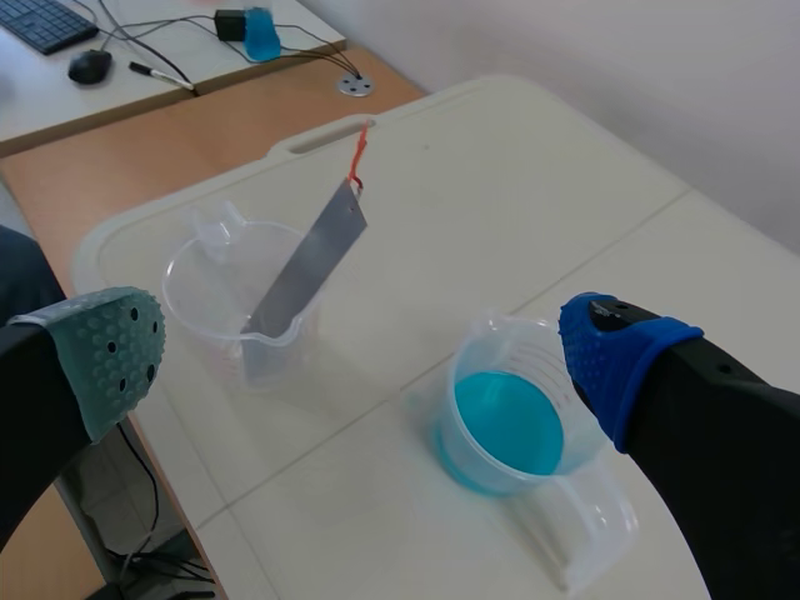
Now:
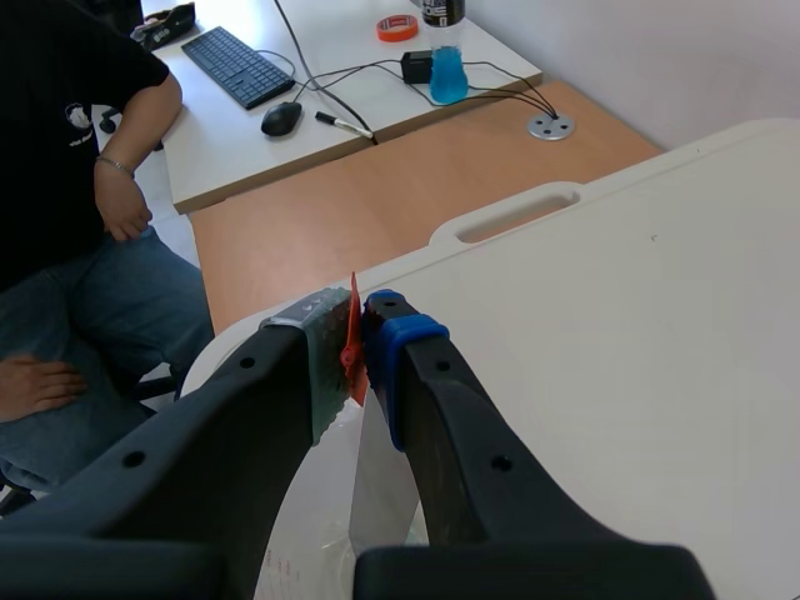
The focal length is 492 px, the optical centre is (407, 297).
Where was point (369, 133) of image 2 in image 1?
[189, 84]
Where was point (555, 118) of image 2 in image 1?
[359, 78]
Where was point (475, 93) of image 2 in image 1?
[288, 53]
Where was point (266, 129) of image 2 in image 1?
[75, 76]
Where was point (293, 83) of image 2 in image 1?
[96, 30]
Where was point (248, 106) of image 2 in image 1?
[46, 51]
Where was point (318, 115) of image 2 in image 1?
[131, 65]
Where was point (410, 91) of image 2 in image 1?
[225, 48]
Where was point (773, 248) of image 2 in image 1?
[496, 152]
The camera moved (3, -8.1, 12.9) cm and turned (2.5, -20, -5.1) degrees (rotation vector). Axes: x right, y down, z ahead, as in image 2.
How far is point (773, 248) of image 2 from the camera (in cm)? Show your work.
In image 1: (496, 152)
Lens distortion: small
With the camera's turn undone = (496, 152) rotated by (-2.5, 20, 5.1) degrees = (705, 174)
Parallax in y = 174 - 248 = -74 px
Pixels from centre = 174 - 297 = -123 px
Depth = (focal length × move down - pixels from centre × move ahead) / parallax = (492 × (-8.1) - (-123) × 12.9) / (-74) = (-3985.2 - (-1586.7)) / (-74) = -2398.5 / (-74) = 32.4 cm
